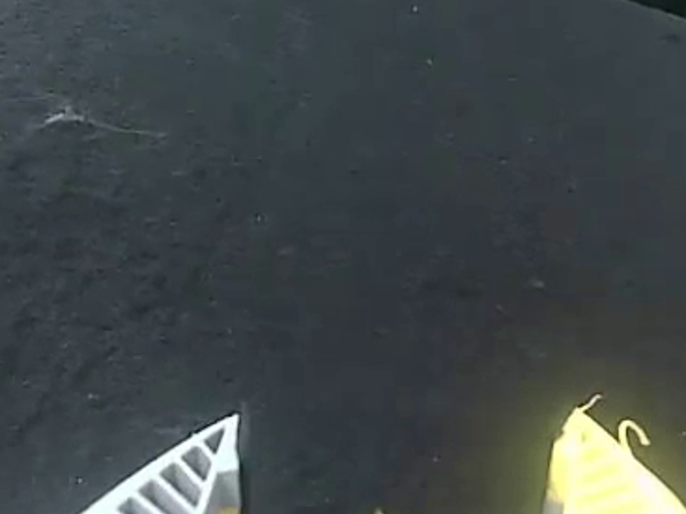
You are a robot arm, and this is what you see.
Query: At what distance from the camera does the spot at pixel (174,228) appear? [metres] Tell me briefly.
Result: 0.262 metres.
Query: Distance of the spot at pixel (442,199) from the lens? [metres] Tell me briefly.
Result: It's about 0.294 metres away.
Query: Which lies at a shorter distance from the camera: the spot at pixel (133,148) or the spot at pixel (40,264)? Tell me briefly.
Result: Looks like the spot at pixel (40,264).
